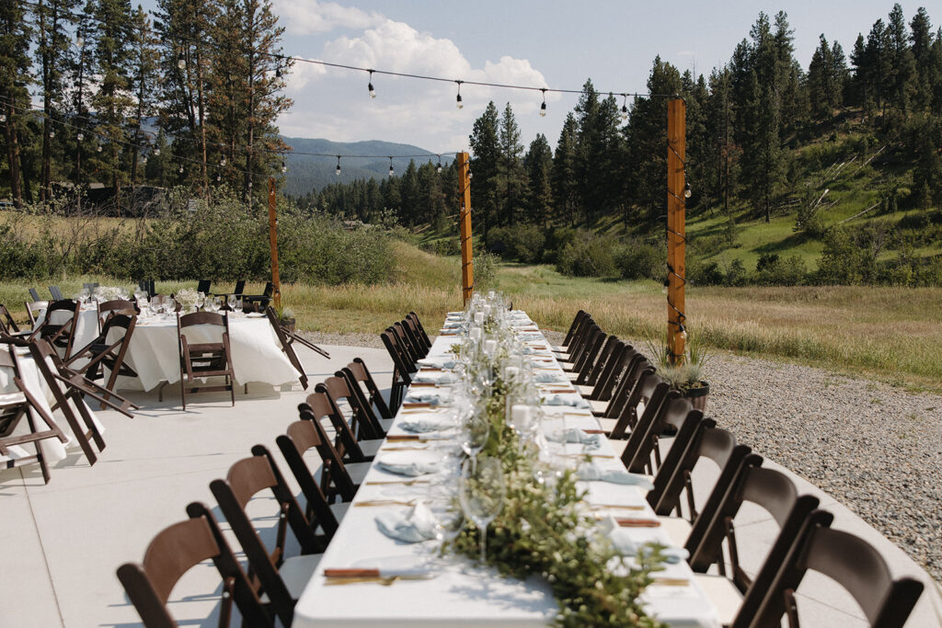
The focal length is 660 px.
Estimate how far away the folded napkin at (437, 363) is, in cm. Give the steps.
Edges: (417, 361), (456, 364)
Physical span ≈ 30.9 cm
Apparent span = sqrt((456 - 417)^2 + (364 - 361)^2) = 39 px
Depth = focal length * physical span / apparent span = 660 * 30.9 / 39 = 522.9 cm
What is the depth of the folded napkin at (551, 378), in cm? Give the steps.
Edges: (533, 377), (566, 377)
Physical span ≈ 23.4 cm
Apparent span = 566 - 533 = 33 px
Depth = focal length * physical span / apparent span = 660 * 23.4 / 33 = 468.0 cm
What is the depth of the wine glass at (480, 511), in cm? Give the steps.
Edges: (482, 455), (482, 563)
Physical span ≈ 30.0 cm
Apparent span = 563 - 455 = 108 px
Depth = focal length * physical span / apparent span = 660 * 30.0 / 108 = 183.3 cm
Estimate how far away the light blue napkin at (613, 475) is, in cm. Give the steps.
Edges: (575, 471), (652, 482)
Physical span ≈ 30.3 cm
Apparent span = sqrt((652 - 575)^2 + (482 - 471)^2) = 78 px
Depth = focal length * physical span / apparent span = 660 * 30.3 / 78 = 256.4 cm
